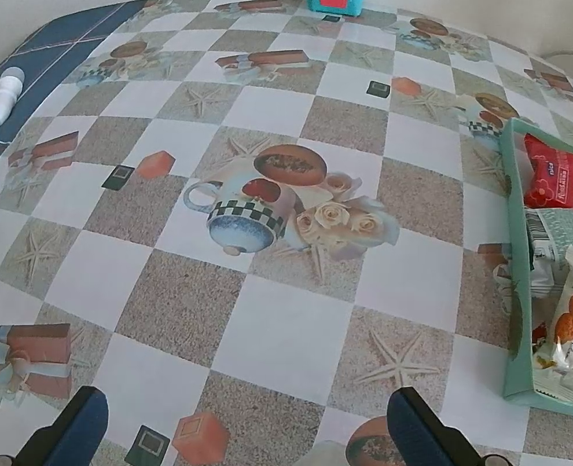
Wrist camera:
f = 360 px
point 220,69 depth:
33.8 cm
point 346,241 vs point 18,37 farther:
point 18,37
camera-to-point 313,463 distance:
15.6 cm
